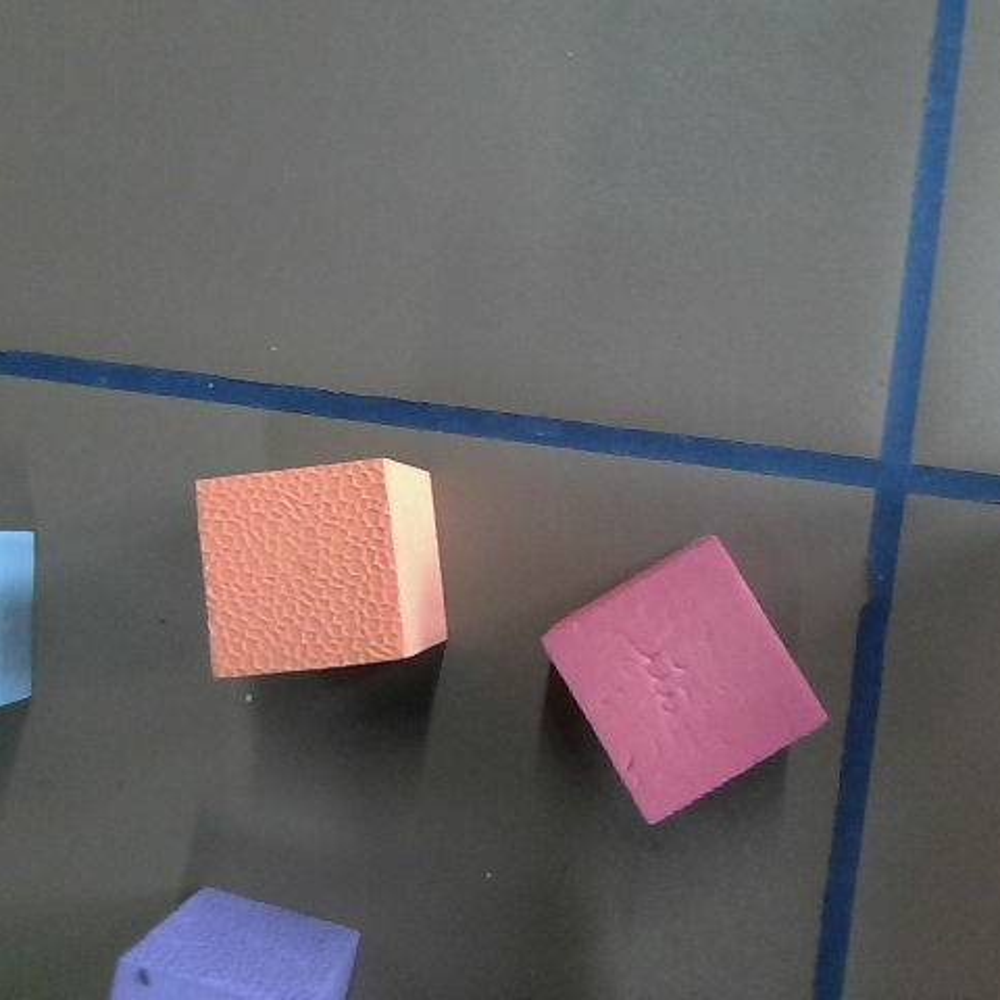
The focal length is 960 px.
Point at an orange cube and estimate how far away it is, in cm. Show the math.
Position in the image: (319, 553)
Edge pixels: (310, 467), (331, 664)
Span in the image = √((331 - 310)² + (664 - 467)²) = 198 px
Physical span ≈ 5.9 cm
Depth = focal length · physical span / span in the image = 960 · 5.9 / 198 = 28.6 cm
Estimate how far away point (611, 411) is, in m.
0.34
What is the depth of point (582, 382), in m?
0.34
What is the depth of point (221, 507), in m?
0.29
